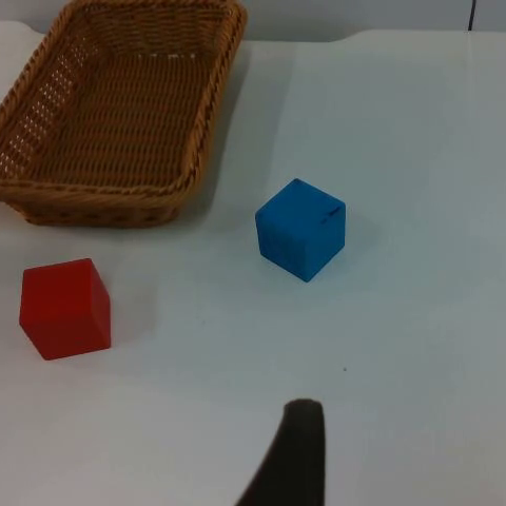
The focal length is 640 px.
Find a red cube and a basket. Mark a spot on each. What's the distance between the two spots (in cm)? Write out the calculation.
Red cube: pixel (65, 308), depth ≈ 43.0 cm
Basket: pixel (105, 105), depth ≈ 64.2 cm
Gap in the image plane ≈ 19.2 cm
Depth gap = 64.2 - 43.0 = 21.2 cm
Distance = sqrt(gap in the image plane^2 + depth gap^2) = sqrt(19.2^2 + 21.2^2) = 28.6 cm
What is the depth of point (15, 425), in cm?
43.5
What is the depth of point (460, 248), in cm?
51.0
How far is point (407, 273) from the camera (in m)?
0.50
